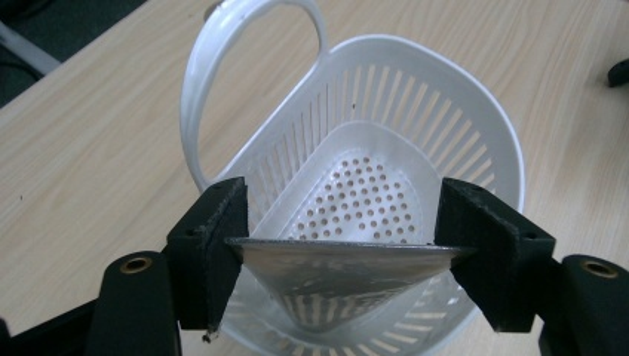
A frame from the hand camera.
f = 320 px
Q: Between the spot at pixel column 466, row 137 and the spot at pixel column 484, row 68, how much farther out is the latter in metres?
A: 0.118
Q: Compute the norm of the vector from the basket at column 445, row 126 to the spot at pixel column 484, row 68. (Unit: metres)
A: 0.150
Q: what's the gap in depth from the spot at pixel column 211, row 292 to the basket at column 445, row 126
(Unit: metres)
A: 0.116
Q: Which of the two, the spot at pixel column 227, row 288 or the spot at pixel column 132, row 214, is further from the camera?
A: spot at pixel column 132, row 214
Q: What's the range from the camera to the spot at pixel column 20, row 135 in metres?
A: 0.263
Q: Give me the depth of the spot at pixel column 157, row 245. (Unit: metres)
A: 0.223
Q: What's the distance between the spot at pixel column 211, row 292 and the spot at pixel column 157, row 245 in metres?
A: 0.175
